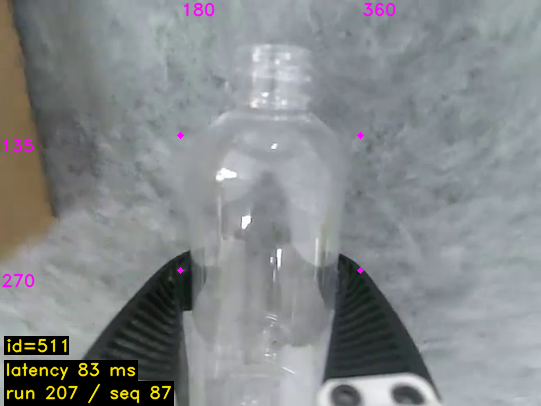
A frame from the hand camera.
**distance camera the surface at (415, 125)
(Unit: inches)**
4.6 inches

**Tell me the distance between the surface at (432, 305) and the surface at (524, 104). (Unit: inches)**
2.9 inches

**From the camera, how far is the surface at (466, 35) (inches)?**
4.3 inches

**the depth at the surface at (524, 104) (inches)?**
4.6 inches

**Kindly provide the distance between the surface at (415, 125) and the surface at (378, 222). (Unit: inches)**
1.3 inches

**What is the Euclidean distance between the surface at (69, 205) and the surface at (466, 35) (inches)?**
5.2 inches

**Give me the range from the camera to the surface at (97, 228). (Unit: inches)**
4.9 inches

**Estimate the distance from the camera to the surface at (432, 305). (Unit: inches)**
5.5 inches

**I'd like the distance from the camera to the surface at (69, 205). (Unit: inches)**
4.8 inches

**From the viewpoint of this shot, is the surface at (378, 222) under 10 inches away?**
yes

